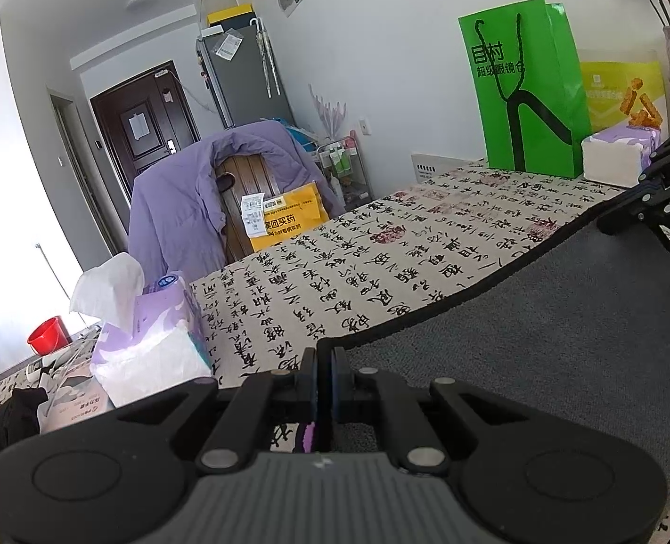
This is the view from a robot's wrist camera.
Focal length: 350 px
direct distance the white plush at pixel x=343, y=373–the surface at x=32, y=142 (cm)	No white plush in view.
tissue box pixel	x=147, y=332
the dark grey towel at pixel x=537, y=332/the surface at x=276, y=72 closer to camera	dark grey towel at pixel x=537, y=332
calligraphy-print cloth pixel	x=372, y=261
